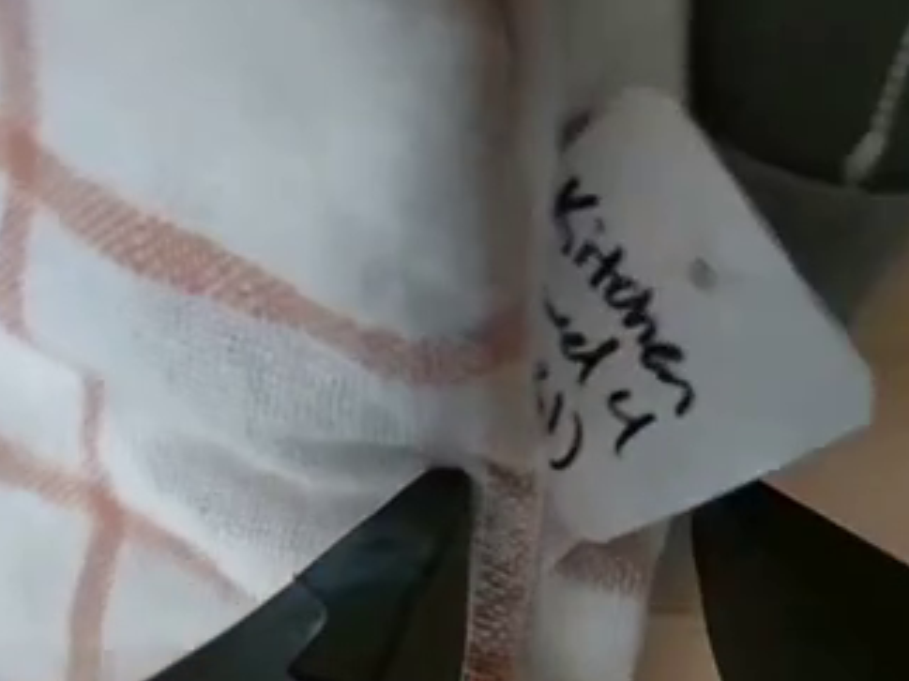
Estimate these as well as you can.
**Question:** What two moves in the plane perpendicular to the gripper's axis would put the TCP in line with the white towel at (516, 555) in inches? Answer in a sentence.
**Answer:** For the TCP to aim directly at the white towel at (516, 555), the required in-plane correction is 0.4 in to the left and 0.3 in down.

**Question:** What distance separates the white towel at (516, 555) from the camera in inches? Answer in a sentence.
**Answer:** In this image, the depth of the white towel at (516, 555) is roughly 4.4 in.

